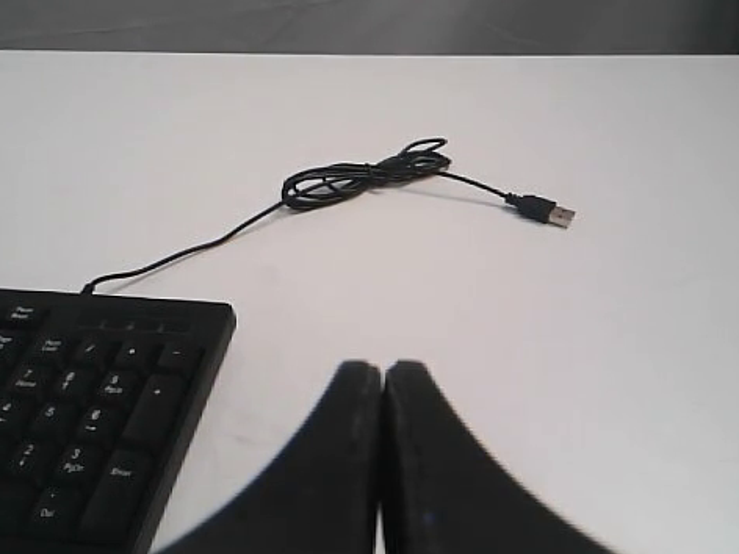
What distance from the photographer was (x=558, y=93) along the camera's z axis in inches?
23.46

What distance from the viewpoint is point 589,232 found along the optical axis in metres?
0.449

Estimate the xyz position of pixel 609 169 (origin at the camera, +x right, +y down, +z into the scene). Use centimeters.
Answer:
(15.8, -7.0, 50.4)

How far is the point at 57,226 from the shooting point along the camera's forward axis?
18.49 inches

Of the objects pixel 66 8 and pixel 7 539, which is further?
pixel 66 8

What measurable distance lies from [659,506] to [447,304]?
0.142 meters

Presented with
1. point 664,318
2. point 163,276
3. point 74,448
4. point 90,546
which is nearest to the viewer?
point 90,546

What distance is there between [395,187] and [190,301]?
0.170 meters

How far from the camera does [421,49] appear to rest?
3.612ft

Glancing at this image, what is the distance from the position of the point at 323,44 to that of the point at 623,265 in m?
0.794

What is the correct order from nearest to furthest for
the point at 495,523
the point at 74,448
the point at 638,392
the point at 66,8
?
the point at 495,523 < the point at 74,448 < the point at 638,392 < the point at 66,8

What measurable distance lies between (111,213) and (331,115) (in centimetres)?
18.4

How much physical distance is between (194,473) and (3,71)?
0.481 metres

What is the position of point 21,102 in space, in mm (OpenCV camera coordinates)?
(-274, -138, 607)

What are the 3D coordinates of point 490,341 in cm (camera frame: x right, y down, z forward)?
(6.0, 3.2, 38.1)

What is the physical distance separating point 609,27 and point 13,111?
79.0 cm

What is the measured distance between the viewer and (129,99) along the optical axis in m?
0.607

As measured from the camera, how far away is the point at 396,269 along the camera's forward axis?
427 mm

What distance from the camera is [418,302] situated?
405mm

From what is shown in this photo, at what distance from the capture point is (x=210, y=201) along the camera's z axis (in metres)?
0.487

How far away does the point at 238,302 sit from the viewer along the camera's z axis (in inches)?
16.10

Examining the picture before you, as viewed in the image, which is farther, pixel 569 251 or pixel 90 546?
pixel 569 251

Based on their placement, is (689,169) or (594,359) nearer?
(594,359)
